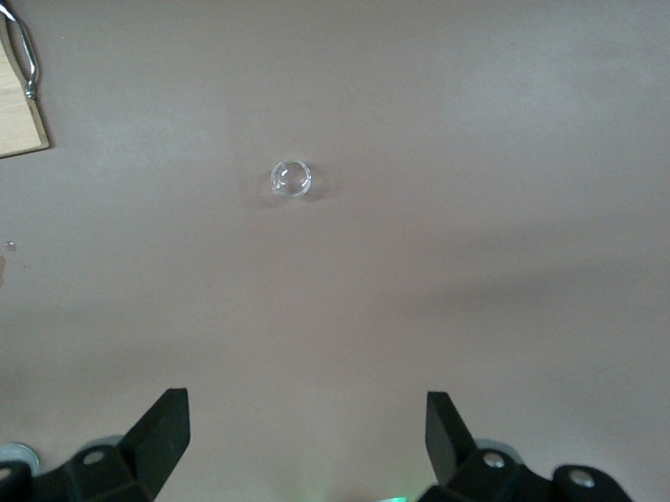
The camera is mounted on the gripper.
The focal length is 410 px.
<question>Of the two, the surface at (1, 165) and the surface at (542, 372), which is closest to the camera?</question>
<answer>surface at (1, 165)</answer>
<question>Estimate depth: the surface at (382, 301). Give it in millimetres.</question>
<answer>594</answer>
<question>The surface at (379, 38) nearer to the lens than the surface at (407, 379)? Write 1 for yes and 0 for no.</question>
<answer>1</answer>
